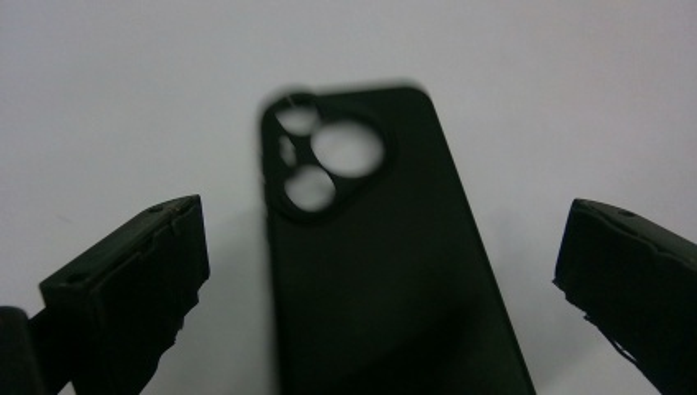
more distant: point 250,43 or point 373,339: point 250,43
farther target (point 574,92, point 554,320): point 574,92
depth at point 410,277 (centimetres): 11.7
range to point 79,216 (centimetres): 13.5
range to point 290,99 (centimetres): 15.2
